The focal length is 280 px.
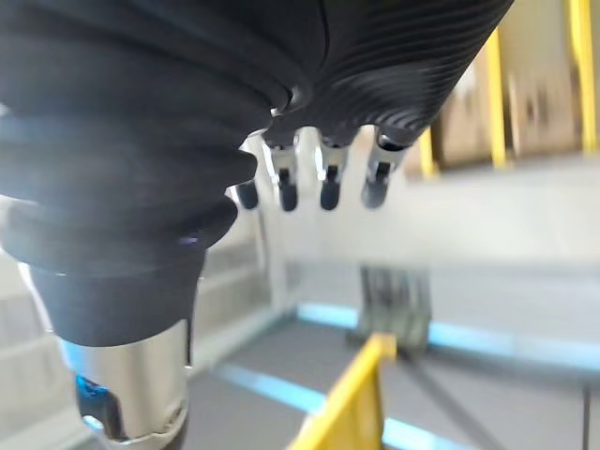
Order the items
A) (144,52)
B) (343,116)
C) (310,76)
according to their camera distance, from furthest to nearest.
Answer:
(343,116), (310,76), (144,52)

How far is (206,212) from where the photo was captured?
62 millimetres

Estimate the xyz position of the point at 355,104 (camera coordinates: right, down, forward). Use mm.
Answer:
(18, -37, 78)

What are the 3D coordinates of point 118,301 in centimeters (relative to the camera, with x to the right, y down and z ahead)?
(-3.6, 1.3, 5.8)

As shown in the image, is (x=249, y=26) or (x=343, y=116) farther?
(x=343, y=116)

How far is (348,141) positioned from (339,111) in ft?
0.10

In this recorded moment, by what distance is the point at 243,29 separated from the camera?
0.04 m

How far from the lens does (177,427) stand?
84 millimetres

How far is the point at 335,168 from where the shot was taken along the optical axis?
0.15 meters

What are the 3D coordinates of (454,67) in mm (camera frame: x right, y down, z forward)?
(38, -40, 66)

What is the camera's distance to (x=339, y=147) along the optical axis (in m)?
0.12

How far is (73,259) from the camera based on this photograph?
0.05 m

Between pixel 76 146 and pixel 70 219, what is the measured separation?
0.044 ft

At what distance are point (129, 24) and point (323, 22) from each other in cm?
3.2

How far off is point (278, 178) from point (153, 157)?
4.24 inches

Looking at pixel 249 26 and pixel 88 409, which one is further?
pixel 88 409

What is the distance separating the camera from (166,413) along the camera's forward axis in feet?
0.25

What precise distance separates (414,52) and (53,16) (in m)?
0.06

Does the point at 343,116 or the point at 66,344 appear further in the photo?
the point at 343,116

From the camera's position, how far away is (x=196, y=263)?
65mm

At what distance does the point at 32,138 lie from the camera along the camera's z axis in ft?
0.14

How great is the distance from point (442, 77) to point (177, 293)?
0.08 m

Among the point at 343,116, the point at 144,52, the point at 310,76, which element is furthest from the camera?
the point at 343,116
